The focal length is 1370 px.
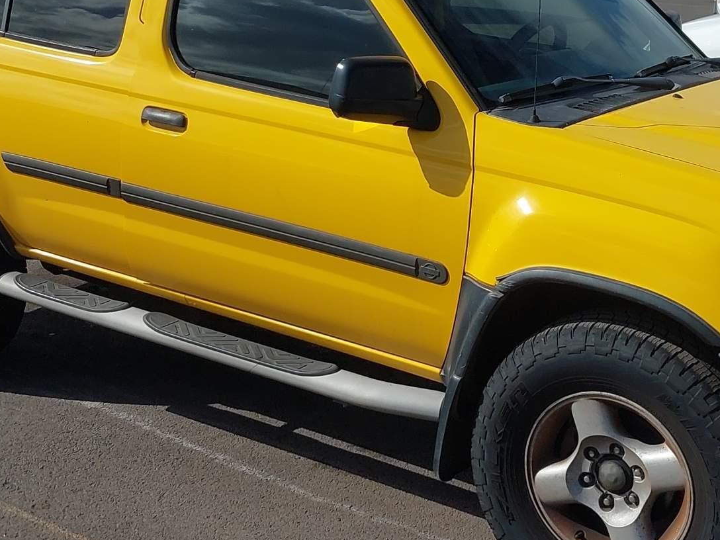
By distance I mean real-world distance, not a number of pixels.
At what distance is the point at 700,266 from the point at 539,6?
53.7 inches

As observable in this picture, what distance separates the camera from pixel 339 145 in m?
4.07

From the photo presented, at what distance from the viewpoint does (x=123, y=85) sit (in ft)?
14.9

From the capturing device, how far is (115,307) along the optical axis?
4.83 metres

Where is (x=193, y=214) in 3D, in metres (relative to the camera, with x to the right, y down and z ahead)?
(-0.53, -0.18, 4.45)

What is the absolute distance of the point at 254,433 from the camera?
196 inches

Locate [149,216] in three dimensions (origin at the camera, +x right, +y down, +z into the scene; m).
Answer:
(-0.69, -0.18, 4.59)

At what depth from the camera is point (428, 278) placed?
3.96m

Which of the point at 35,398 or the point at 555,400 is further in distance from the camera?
the point at 35,398

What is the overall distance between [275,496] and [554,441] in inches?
43.4

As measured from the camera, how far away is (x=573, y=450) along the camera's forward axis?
12.4ft

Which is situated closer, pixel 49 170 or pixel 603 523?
pixel 603 523

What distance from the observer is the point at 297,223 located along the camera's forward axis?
4198mm

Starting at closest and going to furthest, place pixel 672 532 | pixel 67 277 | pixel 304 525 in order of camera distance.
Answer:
pixel 672 532
pixel 304 525
pixel 67 277

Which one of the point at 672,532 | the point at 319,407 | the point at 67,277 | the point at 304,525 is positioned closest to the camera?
the point at 672,532

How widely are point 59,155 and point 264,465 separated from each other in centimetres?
127

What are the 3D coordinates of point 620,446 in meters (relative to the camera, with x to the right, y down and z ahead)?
(0.70, 0.47, 3.64)

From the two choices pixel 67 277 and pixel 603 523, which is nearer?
pixel 603 523

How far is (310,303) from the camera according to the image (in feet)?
14.1

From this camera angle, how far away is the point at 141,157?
453 centimetres

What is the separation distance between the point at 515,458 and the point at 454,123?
3.13ft

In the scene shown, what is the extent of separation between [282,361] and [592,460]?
1.10 metres

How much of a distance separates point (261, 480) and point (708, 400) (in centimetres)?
175
